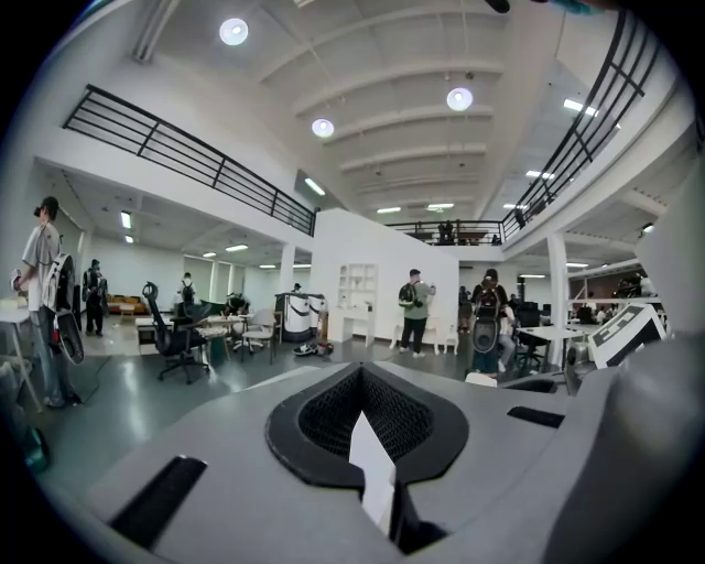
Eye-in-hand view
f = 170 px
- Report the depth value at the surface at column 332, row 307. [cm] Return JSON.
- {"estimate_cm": 411.8}
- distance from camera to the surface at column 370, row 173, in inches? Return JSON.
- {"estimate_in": 223.9}
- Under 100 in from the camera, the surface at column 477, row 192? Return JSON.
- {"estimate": false}
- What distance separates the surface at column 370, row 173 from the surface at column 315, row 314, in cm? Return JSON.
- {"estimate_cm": 545.7}
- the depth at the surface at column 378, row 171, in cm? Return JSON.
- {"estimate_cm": 550.5}
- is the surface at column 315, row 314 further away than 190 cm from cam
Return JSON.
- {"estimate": true}
